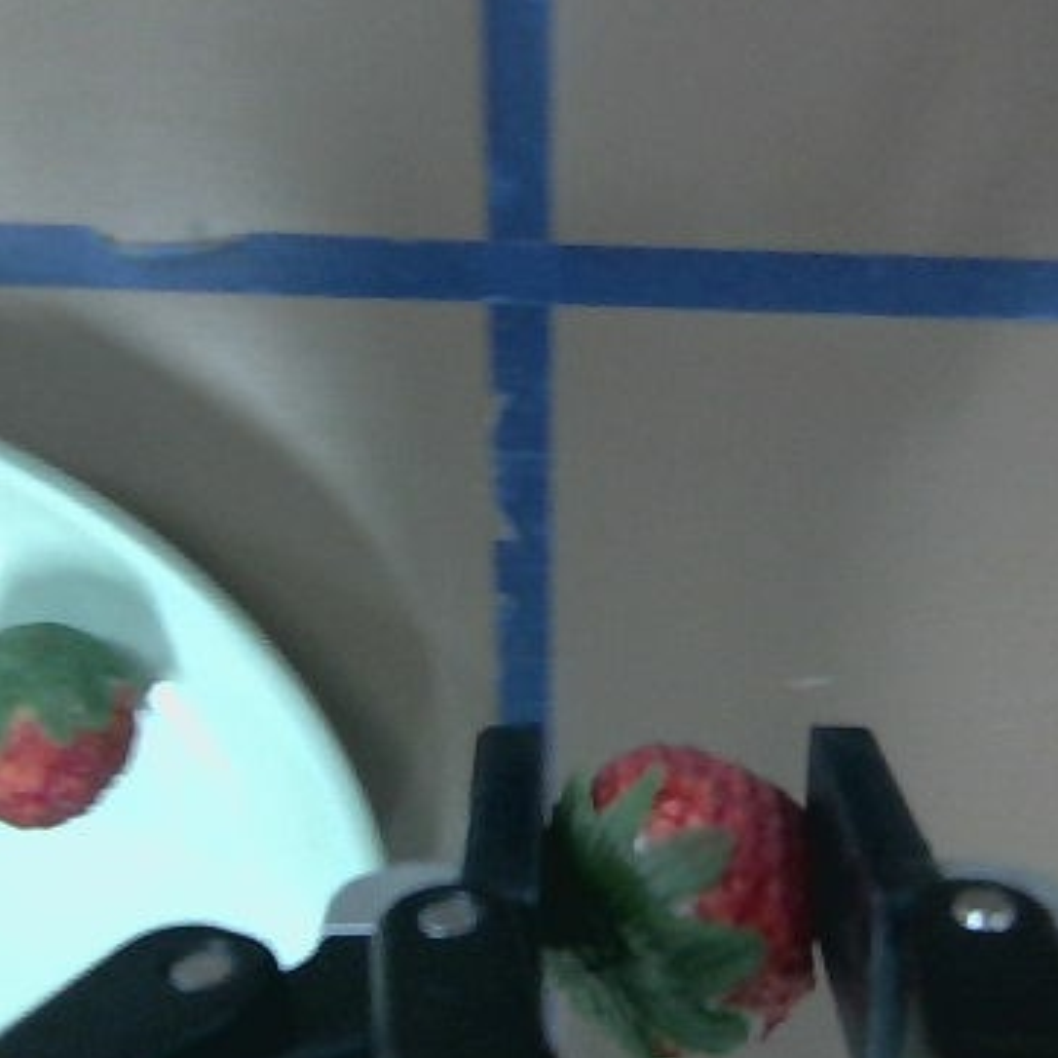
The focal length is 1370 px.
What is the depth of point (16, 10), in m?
0.19
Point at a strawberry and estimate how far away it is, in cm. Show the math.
Pixel: (36, 708)
Endpoints: (6, 824), (58, 626)
Size in the image = √((58 - 6)² + (824 - 626)²) = 205 px
Real size ≈ 3.1 cm
Depth = focal length · real size / size in the image = 1370 · 3.1 / 205 = 20.7 cm
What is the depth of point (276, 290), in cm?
20.7
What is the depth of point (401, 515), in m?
0.22
